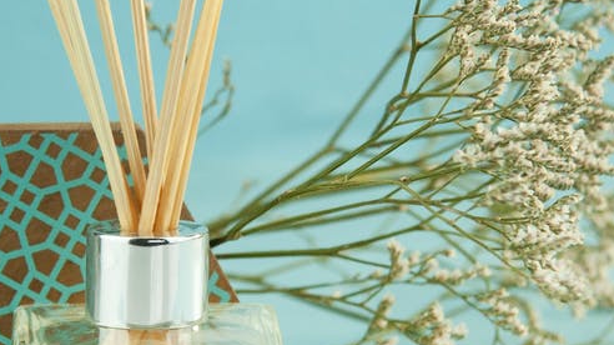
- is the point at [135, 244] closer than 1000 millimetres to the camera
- yes
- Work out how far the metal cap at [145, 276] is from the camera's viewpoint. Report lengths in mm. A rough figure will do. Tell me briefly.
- Somewhere near 514 millimetres.
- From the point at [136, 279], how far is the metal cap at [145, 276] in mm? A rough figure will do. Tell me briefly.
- Approximately 2 millimetres.
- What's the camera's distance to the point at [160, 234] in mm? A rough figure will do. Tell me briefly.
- Looks like 521 millimetres.
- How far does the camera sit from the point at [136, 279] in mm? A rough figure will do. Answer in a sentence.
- That's 515 millimetres.
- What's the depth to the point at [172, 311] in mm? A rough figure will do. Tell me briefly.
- 518 millimetres, roughly.
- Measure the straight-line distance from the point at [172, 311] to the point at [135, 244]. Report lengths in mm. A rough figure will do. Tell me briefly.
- Estimated: 19 millimetres.
